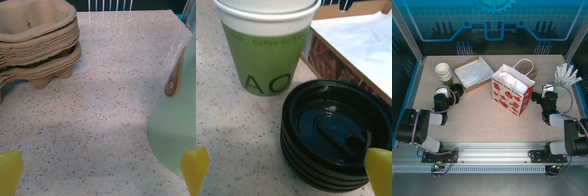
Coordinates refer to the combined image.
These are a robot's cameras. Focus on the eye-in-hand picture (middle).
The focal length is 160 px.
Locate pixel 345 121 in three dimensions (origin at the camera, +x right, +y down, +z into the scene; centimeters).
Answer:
(4.4, 2.1, 14.0)

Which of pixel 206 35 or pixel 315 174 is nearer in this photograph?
pixel 315 174

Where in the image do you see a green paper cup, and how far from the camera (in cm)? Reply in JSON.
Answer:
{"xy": [265, 61], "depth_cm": 13.5}

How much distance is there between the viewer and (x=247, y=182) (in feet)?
0.445

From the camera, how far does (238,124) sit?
16.9cm

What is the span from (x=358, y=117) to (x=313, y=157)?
2.70 inches

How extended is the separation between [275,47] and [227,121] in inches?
3.84

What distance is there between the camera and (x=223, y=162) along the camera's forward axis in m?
0.143

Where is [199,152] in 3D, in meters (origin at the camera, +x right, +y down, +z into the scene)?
(-0.051, 0.030, 0.083)

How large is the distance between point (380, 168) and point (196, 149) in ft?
0.314

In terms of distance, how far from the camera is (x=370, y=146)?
0.128 m

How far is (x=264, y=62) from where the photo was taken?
136 millimetres

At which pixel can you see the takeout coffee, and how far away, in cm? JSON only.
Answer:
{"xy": [341, 131], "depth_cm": 13.6}

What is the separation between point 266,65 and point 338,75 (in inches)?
3.64

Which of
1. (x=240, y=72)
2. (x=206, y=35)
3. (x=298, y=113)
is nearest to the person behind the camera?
(x=298, y=113)

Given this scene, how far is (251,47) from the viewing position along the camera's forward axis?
12.2 cm

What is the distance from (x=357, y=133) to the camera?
5.27 inches

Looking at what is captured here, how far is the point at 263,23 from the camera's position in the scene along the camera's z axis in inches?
4.11

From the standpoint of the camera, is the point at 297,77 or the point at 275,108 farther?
the point at 297,77
